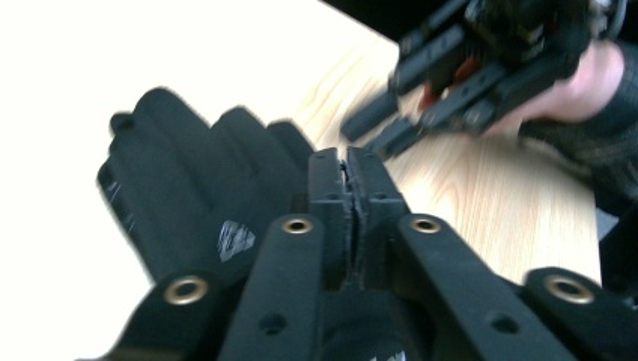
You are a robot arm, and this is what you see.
Pixel 370,115 lies at roughly 206 millimeters from the camera.
The 3D distance between pixel 391,262 and pixel 370,115 comes to 141 millimeters.
The camera's distance to pixel 352,94 is greater than its distance to pixel 112,260 by 121 millimeters.
The glove at pixel 187,203 and pixel 112,260 are 42 millimeters apart.
The Euclidean distance from pixel 352,94 to pixel 283,164 measures 109 millimeters.
From the lens, the glove at pixel 187,203 is about 172 millimeters away.
The z-distance from the camera to pixel 24,288 is 134 millimeters.
